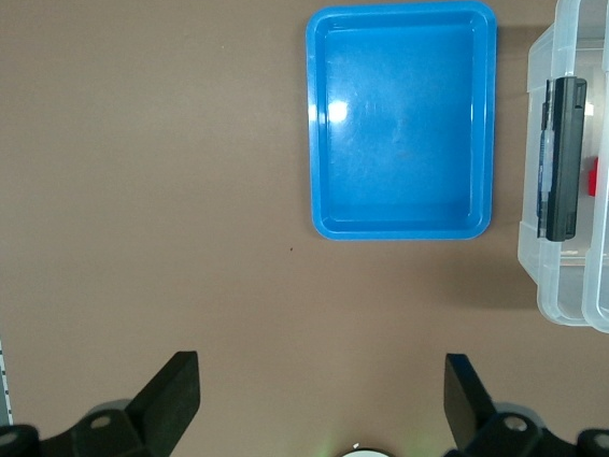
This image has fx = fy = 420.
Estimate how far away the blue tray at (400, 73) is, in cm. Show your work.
Real size ≈ 33.0 cm
Opposite edges: (400, 4), (403, 237)
Size in the image = sqrt((403 - 400)^2 + (237 - 4)^2) = 233 px
Depth = focal length * real size / size in the image = 420 * 33.0 / 233 = 59.5 cm
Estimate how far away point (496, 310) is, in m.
0.665
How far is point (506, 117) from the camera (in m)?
0.614
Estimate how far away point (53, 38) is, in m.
0.636
